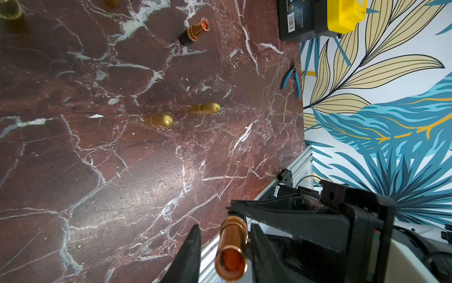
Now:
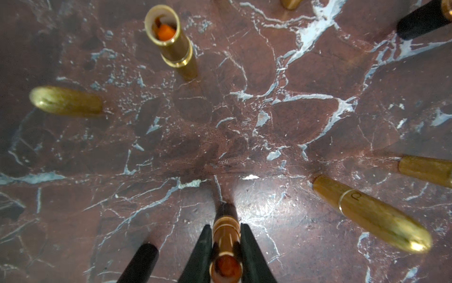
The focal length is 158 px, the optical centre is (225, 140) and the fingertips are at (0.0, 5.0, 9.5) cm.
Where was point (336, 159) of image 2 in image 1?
[157, 105]
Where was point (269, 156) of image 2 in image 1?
[109, 101]
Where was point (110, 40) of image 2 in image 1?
out of view
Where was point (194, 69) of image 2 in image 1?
[23, 25]
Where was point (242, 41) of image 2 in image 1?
[74, 16]
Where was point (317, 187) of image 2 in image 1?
[148, 121]
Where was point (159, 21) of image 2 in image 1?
out of view
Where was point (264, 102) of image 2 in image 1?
[100, 64]
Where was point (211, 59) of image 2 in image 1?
[43, 21]
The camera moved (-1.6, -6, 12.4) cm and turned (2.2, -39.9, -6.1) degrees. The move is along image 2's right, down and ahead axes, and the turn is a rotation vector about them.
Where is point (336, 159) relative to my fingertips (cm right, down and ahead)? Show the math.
Match in image 1: (157, 105)
Lens distortion: small
With the camera's turn undone = (157, 105) rotated by (-2.2, 39.9, 6.1) degrees = (276, 112)
Shift in x = 276 - 336 = -60 px
Pixels from centre = 276 - 225 = 51 px
Depth = (focal length × move right - pixels from centre × move ahead) / shift = (158 × (-1.6) - 51 × 12.4) / (-60) = (-252.8 - 632.4) / (-60) = -885.2 / (-60) = 14.8 cm
Right of the camera ≈ 10.4 cm
Down from the camera ≈ 1.6 cm
From the fingertips = (right, down, depth) - fingertips = (10.4, 1.6, 14.8) - (0.0, 5.0, 9.5) = (10.4, -3.4, 5.3) cm
Between the fingers? no
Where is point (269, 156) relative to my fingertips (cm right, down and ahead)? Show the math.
Match in image 1: (109, 101)
Lens distortion: small, but non-square pixels can throw off triangulation
Depth ≈ 14.1 cm
Right of the camera = (x - centre x) × depth / focal length = (269 - 225) × 14.1 / 158 = 3.9 cm
Down from the camera = (y - centre y) × depth / focal length = (156 - 140) × 14.1 / 158 = 1.4 cm
From the fingertips = (right, down, depth) - fingertips = (3.9, 1.4, 14.1) - (0.0, 5.0, 9.5) = (3.9, -3.6, 4.6) cm
Between the fingers? no
